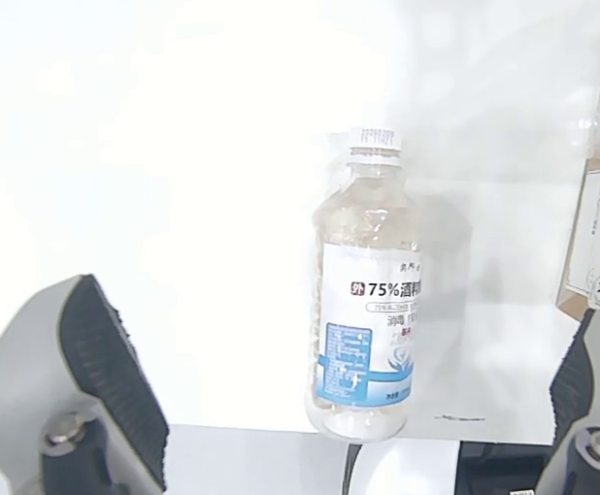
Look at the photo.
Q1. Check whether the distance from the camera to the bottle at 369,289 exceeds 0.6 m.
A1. no

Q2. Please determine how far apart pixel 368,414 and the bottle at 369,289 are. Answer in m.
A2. 0.072

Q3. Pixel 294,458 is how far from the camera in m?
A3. 0.987

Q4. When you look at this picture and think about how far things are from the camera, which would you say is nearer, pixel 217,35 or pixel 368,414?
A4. pixel 368,414

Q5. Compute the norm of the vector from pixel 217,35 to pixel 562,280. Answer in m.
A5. 0.269

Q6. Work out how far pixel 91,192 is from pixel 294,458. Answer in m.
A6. 0.846

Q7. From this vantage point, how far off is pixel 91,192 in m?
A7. 0.316

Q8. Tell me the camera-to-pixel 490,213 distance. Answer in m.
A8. 0.293

